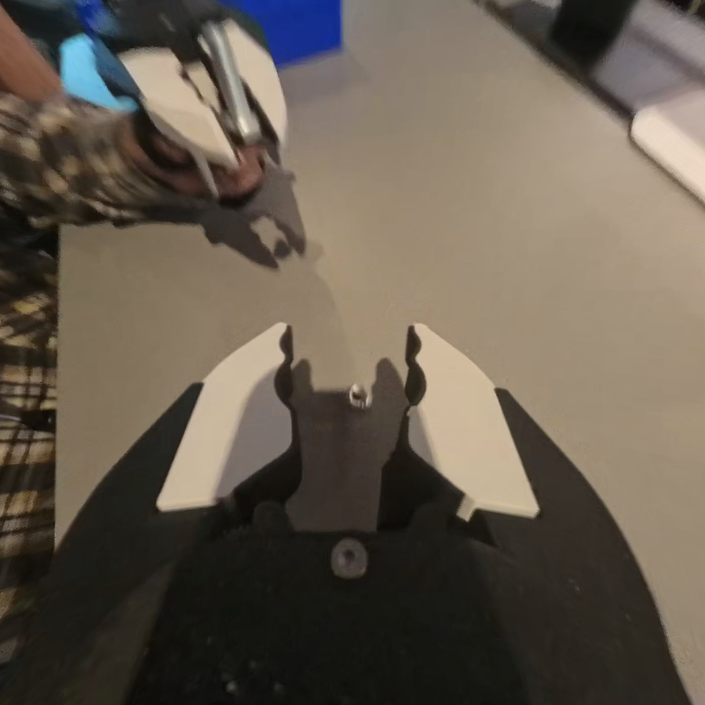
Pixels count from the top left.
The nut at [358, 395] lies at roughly 22.5 centimetres from the camera.
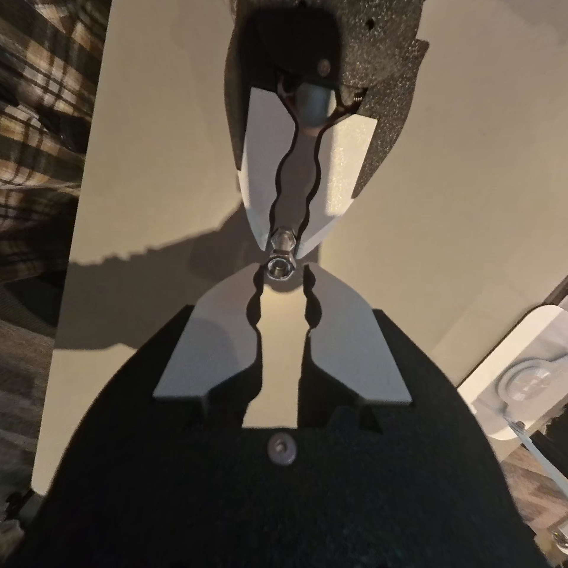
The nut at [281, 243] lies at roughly 15.0 centimetres from the camera.
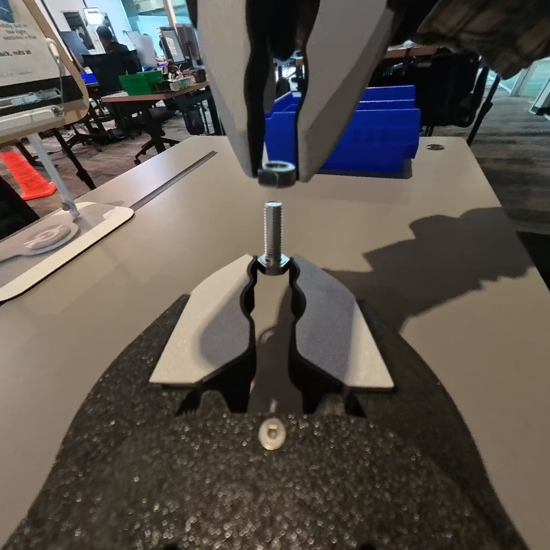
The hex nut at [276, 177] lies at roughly 9.6 centimetres from the camera.
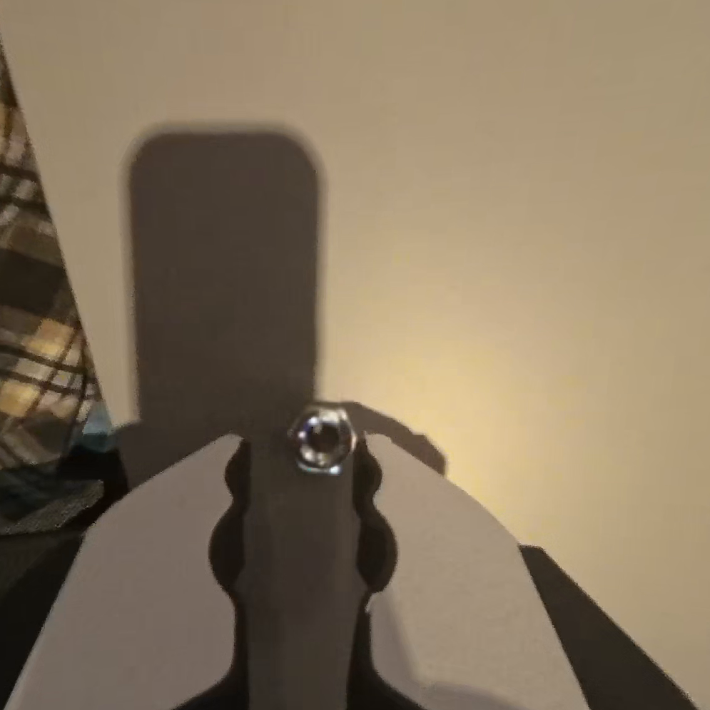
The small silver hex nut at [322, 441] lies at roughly 14.1 centimetres from the camera.
